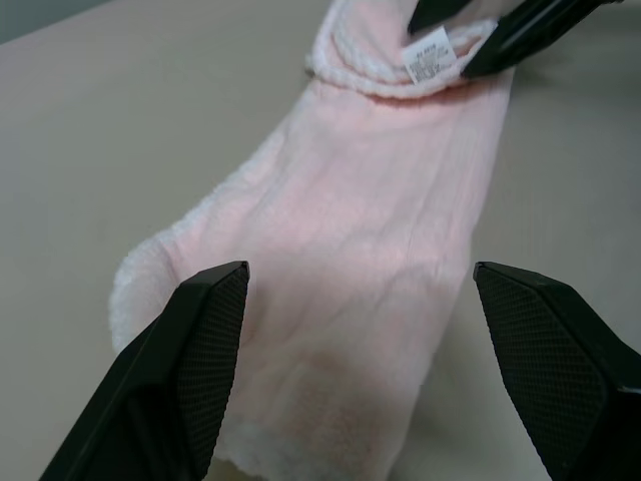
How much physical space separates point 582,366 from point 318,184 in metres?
0.136

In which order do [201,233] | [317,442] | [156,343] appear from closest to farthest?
[156,343] → [317,442] → [201,233]

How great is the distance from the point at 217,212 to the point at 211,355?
0.346 ft

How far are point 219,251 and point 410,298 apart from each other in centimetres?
7.5

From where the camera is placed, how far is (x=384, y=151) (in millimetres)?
199

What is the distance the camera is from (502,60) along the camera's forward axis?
0.193 metres

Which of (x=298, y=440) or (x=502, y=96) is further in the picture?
(x=502, y=96)

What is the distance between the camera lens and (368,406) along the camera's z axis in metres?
0.109

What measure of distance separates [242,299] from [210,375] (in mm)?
27

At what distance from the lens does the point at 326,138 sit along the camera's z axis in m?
0.204

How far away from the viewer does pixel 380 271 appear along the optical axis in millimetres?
150

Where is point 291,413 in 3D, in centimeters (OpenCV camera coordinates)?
(-0.8, 4.7, 10.8)

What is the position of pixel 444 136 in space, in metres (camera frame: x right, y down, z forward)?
(0.063, -0.054, 0.201)

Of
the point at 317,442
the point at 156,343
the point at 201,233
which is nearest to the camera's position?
the point at 156,343

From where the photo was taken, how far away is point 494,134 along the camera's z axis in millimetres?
200

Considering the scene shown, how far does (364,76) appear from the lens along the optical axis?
0.224 metres

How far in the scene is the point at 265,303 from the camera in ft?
0.480

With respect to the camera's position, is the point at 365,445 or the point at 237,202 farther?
the point at 237,202

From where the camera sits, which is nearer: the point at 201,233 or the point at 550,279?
the point at 550,279

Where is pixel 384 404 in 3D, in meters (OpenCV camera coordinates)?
(0.018, 0.046, 0.110)

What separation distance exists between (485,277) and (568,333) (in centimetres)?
3.3

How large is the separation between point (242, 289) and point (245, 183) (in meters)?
0.097

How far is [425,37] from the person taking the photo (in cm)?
22.1
